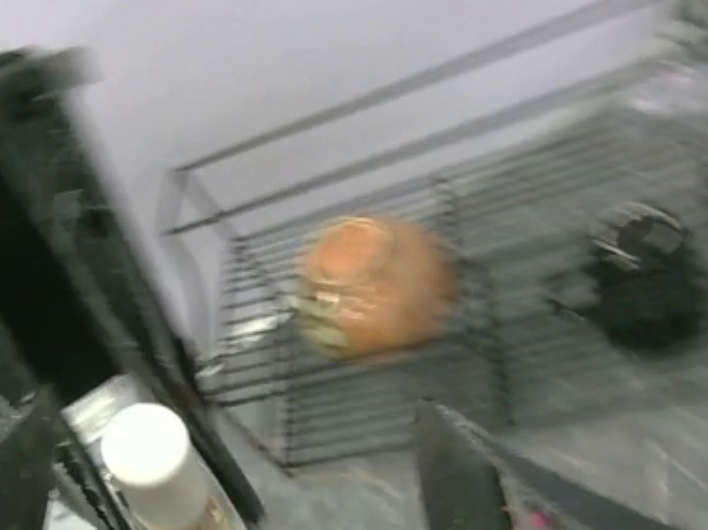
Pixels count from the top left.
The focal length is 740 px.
### With a single light equally far from each, which of the cap seen at (147, 452) or the brown pot seen at (375, 274) would shade a tinier patch of the surface behind it?
the cap

### Which would be less likely to stick out past the edges of a small coaster if placed on it, the cap seen at (147, 452) or the brown pot seen at (375, 274)?
the cap

